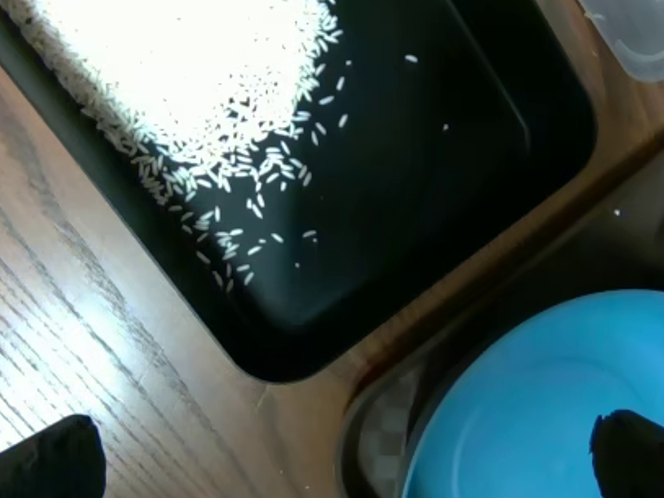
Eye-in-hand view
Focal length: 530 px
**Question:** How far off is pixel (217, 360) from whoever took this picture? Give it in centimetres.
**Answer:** The photo places pixel (217, 360) at a depth of 24.8 centimetres.

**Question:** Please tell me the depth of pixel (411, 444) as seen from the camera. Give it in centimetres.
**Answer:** Seen from the camera, pixel (411, 444) lies at a depth of 24.9 centimetres.

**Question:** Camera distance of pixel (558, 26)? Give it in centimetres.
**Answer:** The z-distance from the camera to pixel (558, 26) is 26.3 centimetres.

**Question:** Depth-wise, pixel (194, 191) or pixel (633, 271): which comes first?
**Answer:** Between pixel (194, 191) and pixel (633, 271), the one more in the foreground is pixel (194, 191).

